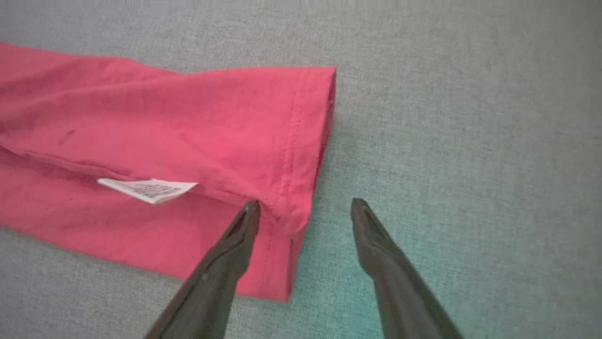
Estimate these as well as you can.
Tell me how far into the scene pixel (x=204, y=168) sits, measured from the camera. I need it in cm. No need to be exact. 12
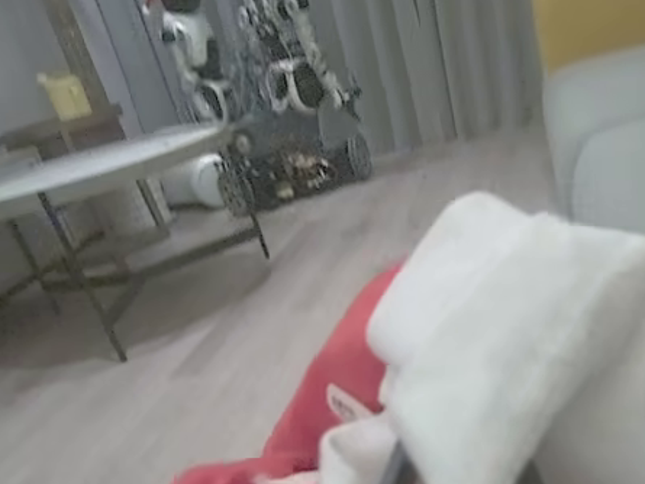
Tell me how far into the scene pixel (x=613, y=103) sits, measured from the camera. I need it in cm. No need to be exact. 164
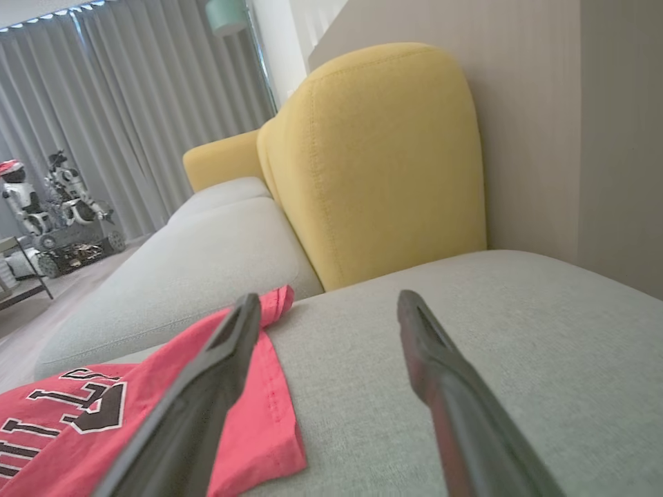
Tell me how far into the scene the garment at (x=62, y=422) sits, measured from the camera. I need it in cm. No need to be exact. 27
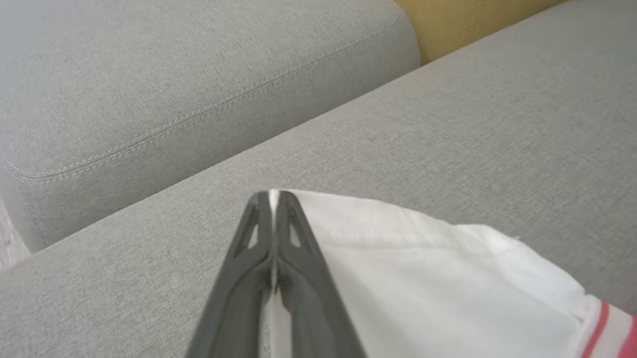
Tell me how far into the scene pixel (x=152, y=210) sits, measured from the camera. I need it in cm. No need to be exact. 25
